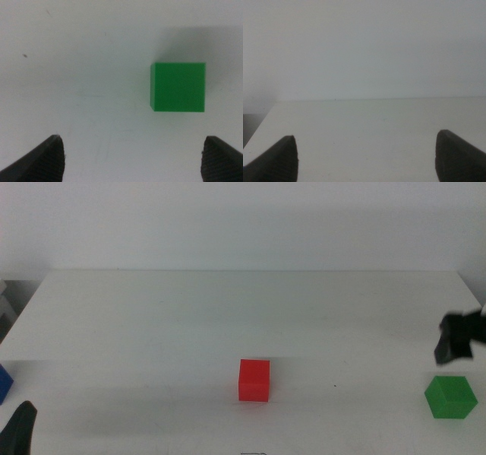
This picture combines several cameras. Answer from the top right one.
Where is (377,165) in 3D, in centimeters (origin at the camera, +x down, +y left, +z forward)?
(13.3, -2.3, 40.7)

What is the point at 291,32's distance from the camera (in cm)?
58.6

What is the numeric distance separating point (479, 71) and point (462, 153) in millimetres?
625

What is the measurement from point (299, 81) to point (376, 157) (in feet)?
1.074

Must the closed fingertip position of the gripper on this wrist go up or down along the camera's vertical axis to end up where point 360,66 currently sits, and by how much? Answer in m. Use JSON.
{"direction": "up", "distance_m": 0.098}

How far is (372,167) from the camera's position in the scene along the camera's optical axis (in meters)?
0.404

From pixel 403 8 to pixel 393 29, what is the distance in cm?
5.6

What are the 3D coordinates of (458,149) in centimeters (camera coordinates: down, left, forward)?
(2.4, -3.8, 9.5)

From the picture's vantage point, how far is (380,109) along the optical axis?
60.7cm

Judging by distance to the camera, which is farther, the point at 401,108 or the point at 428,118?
the point at 401,108

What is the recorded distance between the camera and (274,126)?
21.14 inches

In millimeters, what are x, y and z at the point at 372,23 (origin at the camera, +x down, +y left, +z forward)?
(-173, -21, 585)

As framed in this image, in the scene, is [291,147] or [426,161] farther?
[426,161]

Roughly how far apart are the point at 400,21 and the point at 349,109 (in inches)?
10.33

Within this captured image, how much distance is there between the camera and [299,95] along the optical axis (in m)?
0.652

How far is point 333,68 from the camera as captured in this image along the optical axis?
2.051 ft

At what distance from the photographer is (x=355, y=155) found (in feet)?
1.422

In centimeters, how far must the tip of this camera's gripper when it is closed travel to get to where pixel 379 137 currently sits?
37.5

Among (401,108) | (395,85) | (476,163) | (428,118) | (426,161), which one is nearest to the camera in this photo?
(476,163)

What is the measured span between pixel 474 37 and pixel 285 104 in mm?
541

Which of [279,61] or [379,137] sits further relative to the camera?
[279,61]

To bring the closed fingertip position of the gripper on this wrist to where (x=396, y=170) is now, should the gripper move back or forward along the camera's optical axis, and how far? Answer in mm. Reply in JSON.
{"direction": "forward", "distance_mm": 276}

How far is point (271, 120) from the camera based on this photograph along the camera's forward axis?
0.563 metres

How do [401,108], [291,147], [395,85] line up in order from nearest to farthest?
[291,147]
[401,108]
[395,85]

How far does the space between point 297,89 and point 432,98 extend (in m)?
0.386

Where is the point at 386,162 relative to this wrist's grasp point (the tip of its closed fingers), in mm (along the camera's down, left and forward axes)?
(98, -37, 295)

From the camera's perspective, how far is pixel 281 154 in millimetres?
97
